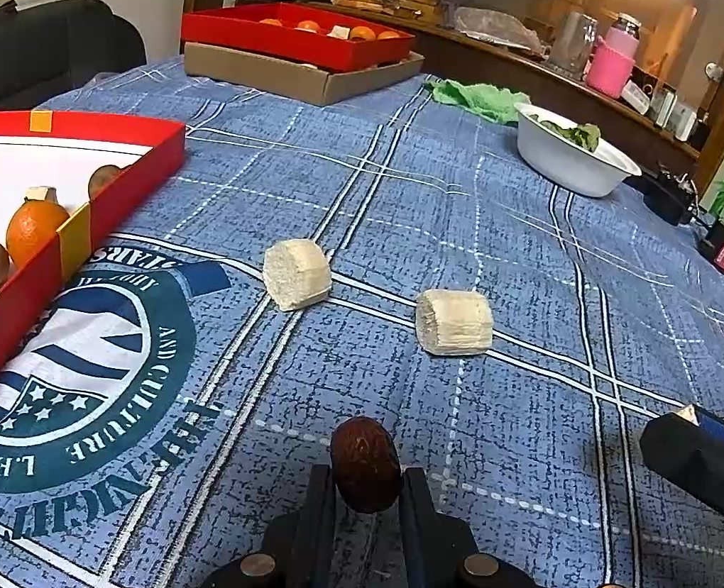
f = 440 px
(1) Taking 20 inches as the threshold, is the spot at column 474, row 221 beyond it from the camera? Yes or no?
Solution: No
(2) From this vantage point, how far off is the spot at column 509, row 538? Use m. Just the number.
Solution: 0.118
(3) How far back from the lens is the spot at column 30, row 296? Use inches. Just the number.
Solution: 5.5
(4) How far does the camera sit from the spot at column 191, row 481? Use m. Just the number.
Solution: 0.113
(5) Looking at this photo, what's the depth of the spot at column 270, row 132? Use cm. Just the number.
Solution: 32.3
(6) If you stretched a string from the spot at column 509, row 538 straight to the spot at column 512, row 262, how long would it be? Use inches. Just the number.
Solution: 6.5
